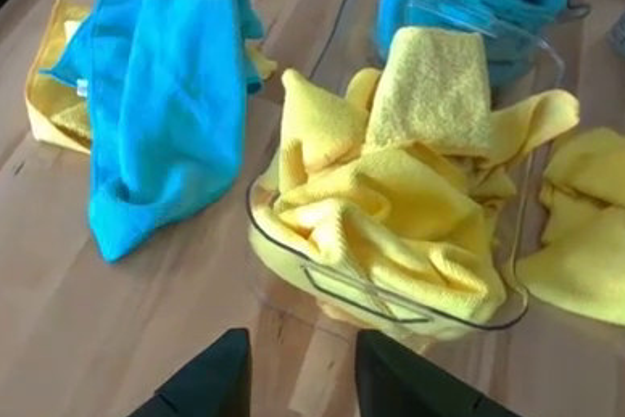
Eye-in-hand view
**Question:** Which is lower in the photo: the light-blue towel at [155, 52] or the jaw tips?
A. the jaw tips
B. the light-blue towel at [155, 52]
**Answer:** A

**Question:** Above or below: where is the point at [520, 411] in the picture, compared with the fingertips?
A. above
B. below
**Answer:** B

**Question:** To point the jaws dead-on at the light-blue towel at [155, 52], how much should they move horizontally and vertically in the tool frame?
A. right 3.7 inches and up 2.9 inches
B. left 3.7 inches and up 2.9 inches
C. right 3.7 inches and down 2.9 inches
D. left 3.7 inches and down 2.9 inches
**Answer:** B

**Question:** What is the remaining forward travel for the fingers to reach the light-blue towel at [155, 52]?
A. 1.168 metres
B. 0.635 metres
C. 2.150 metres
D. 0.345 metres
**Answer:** D

